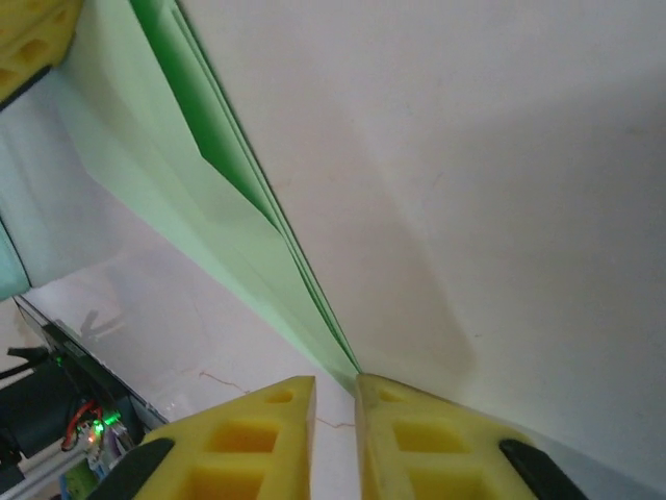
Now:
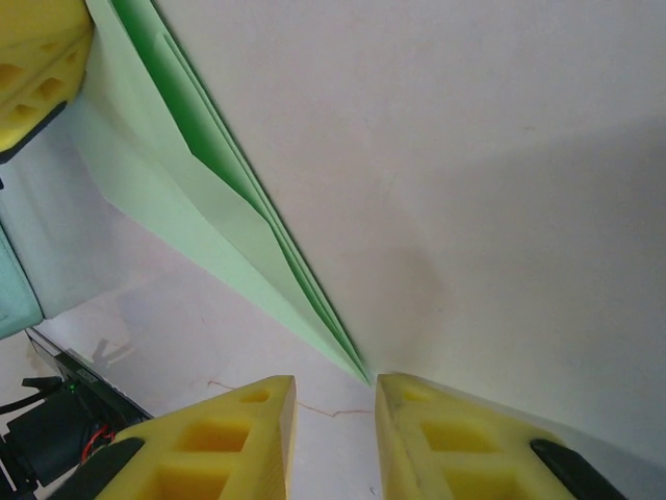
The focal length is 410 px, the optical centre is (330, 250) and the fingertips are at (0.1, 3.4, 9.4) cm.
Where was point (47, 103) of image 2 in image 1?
[28, 67]
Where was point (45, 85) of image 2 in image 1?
[28, 48]
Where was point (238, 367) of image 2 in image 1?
[231, 360]
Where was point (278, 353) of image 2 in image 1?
[268, 351]
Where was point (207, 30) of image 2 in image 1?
out of view
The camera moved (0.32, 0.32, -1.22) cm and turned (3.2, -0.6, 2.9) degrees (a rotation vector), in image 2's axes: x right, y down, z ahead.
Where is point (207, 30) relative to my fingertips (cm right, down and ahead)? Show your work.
In image 1: out of view, so can't triangulate
Depth ≈ 9.0 cm
Right of the camera = (x - centre x) * depth / focal length = (207 - 330) * 9.0 / 410 = -2.7 cm
Down from the camera = (y - centre y) * depth / focal length = (30 - 250) * 9.0 / 410 = -4.8 cm
From the fingertips = (right, down, depth) - fingertips = (-2.7, -4.8, 9.0) - (0.1, 3.4, 9.4) = (-2.8, -8.2, -0.4) cm
Would the fingertips close on that exact spot? no
